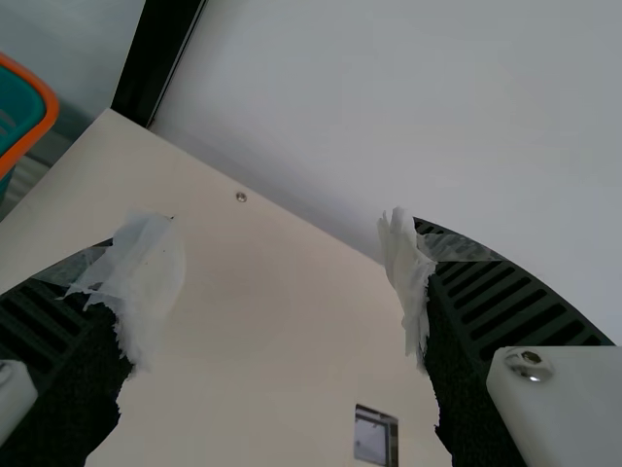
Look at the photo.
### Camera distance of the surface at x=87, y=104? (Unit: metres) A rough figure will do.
about 0.45 metres

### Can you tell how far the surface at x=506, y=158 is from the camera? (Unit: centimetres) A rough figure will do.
about 46 centimetres

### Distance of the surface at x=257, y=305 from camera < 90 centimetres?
yes

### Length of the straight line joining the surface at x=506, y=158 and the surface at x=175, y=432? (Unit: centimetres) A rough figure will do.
about 46 centimetres

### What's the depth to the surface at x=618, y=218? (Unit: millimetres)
about 504 millimetres

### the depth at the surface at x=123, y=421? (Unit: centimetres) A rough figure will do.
about 28 centimetres

